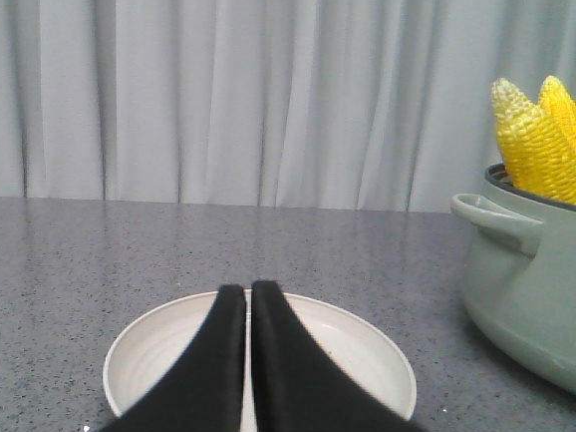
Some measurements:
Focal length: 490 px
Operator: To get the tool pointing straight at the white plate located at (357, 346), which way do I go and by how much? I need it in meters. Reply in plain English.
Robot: 0.083 m right and 0.169 m down to line up with the white plate located at (357, 346).
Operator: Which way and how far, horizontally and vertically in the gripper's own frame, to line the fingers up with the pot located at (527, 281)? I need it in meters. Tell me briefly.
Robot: It's 0.192 m right and 0.109 m down.
